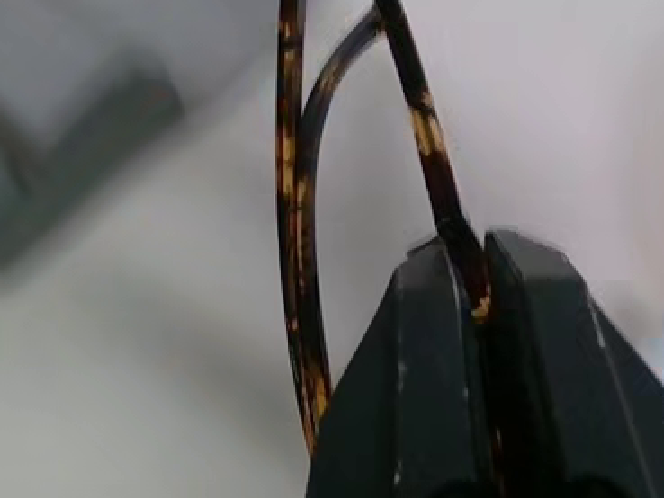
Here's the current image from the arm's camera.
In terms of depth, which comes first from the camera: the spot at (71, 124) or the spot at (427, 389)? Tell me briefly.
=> The spot at (427, 389), I think.
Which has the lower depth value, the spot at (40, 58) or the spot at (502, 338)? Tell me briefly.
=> Closer: the spot at (502, 338)
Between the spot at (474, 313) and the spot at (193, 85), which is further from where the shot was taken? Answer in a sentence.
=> The spot at (193, 85), it's more distant.
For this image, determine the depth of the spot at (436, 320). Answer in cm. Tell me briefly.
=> Roughly 7 cm.
